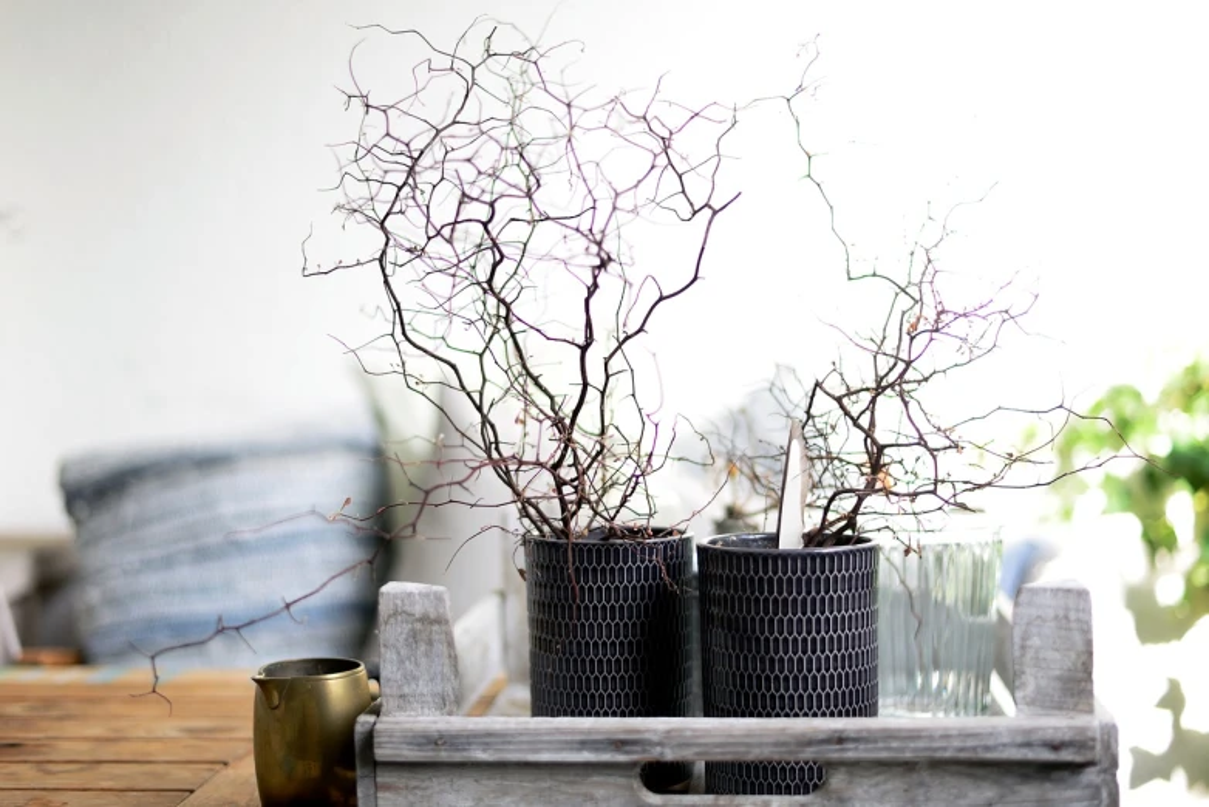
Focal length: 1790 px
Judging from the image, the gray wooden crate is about 41 cm long.
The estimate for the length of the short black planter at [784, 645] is 14 cm.
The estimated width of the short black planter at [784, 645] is 10 cm.
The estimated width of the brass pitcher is 6 cm.
